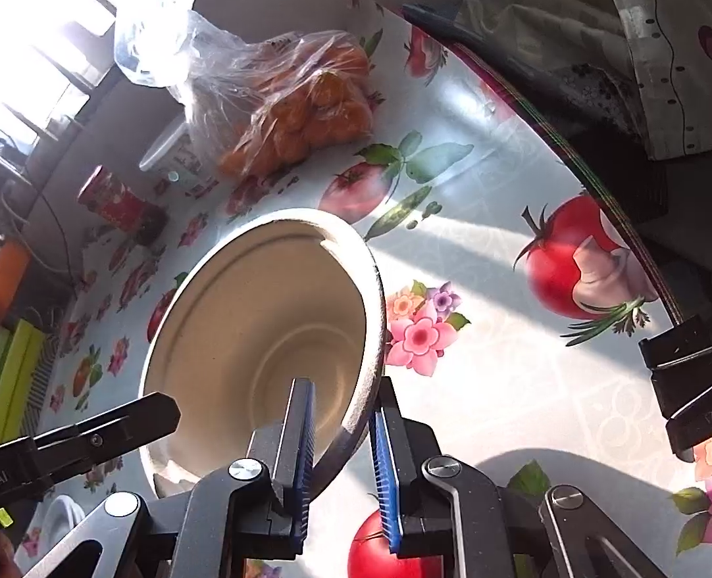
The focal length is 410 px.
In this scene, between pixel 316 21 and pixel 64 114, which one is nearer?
pixel 316 21

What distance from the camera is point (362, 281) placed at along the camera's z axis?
0.13 m

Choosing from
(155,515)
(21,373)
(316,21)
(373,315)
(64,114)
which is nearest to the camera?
(155,515)

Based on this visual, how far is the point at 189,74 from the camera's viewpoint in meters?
0.26

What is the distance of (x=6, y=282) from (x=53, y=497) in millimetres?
498

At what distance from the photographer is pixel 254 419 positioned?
18.4cm

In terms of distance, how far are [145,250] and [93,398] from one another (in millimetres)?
239

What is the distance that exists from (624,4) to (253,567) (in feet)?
1.76

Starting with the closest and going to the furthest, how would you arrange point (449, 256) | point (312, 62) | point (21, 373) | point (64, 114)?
point (449, 256) < point (312, 62) < point (64, 114) < point (21, 373)

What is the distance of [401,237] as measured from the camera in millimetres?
255

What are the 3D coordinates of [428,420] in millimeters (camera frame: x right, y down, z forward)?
(35, 63, 185)

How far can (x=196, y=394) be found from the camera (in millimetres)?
182

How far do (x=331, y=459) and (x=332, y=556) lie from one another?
11.2 centimetres

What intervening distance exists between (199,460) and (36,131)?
2.456ft

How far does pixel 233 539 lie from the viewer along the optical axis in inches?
2.41

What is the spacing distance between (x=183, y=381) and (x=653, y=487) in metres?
0.21

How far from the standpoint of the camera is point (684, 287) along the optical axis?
0.37 m

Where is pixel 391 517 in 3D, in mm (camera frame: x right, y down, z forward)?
(8, 47, 73)

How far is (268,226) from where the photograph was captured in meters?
0.17

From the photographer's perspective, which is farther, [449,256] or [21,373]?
[21,373]

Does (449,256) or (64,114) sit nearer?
(449,256)

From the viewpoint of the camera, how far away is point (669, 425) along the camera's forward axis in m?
0.12

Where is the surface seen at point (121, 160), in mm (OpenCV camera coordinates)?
(-422, -234, 617)
